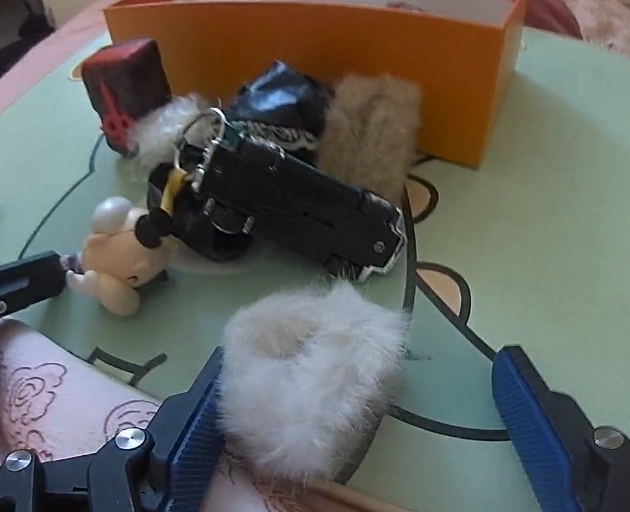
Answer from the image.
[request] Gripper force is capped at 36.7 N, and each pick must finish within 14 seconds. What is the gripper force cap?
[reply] The gripper force is capped at 36.7 N.
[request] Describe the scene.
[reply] A pale green surface with dark line drawings holds a cluster of small items, including a black object with a metal ring, a small figure, and white and brown furry pieces. An orange box stands behind them. Dark gripper jaws with blue ridged pads reach in from the bottom edge around a fluffy white piece.
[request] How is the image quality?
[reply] The image is somewhat soft and grainy, but the main objects are easy to make out.
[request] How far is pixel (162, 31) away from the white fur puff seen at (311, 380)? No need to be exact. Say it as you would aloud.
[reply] Seven inches
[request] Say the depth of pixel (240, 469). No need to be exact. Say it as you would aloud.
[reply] Three inches
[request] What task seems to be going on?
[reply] Picking up small fluffy items
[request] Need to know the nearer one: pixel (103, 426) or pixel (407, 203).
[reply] Pixel (103, 426)
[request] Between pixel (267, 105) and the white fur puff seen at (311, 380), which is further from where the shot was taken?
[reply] Pixel (267, 105)
